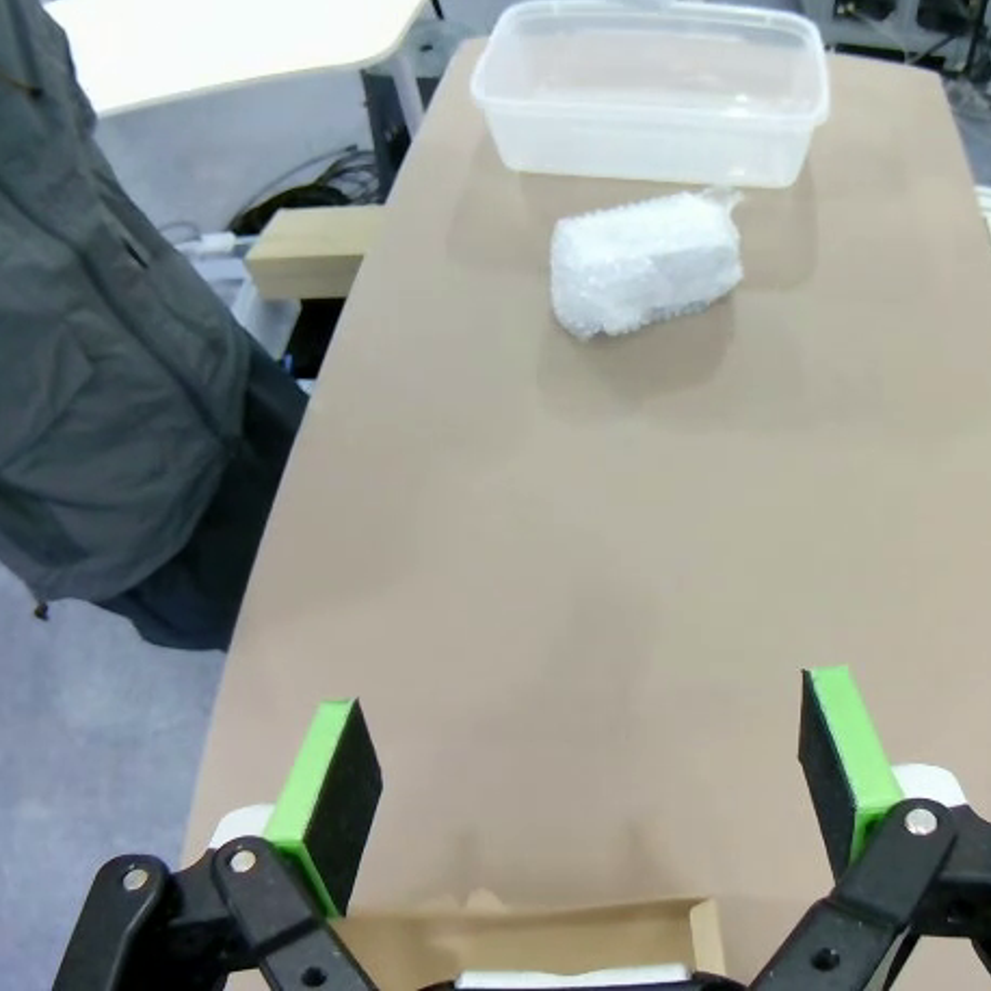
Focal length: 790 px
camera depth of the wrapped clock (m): 0.578
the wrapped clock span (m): 0.154
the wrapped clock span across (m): 0.096
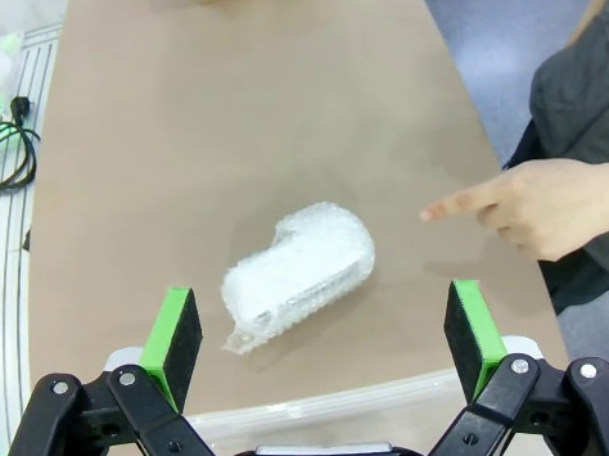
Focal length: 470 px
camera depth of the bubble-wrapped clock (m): 0.408
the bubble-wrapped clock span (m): 0.147
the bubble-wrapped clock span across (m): 0.073
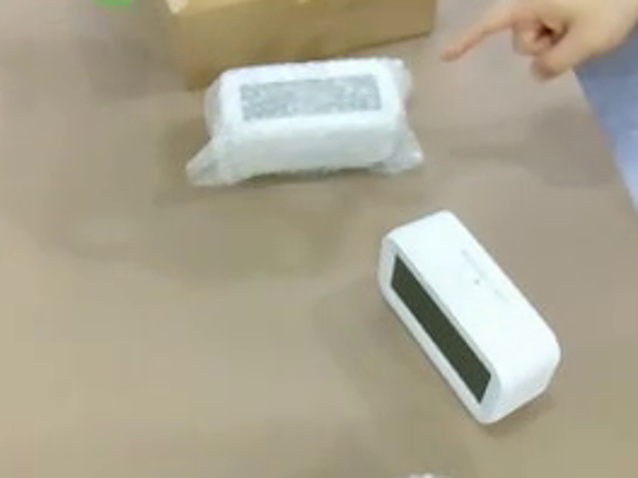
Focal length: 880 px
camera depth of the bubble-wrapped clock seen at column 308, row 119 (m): 0.658
